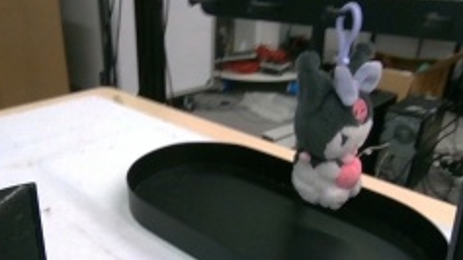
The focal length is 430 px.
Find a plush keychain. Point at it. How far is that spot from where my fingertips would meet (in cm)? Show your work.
Where the fingertips would meet: at (232, 206), depth ≈ 11.2 cm
Plush keychain: at (333, 116), depth ≈ 31.7 cm
Forward = object depth − fingertip depth = 31.7 − 11.2 = 20.5 cm
Right of the fingertips ≈ 9.2 cm
Down from the fingertips ≈ -5.5 cm
Straight-line distance = √(forward² + right² + down²) = √(20.5² + 9.2² + (-5.5)²) = 23.1 cm
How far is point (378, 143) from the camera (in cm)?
173.4
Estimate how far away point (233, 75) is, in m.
3.052
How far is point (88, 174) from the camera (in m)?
0.477
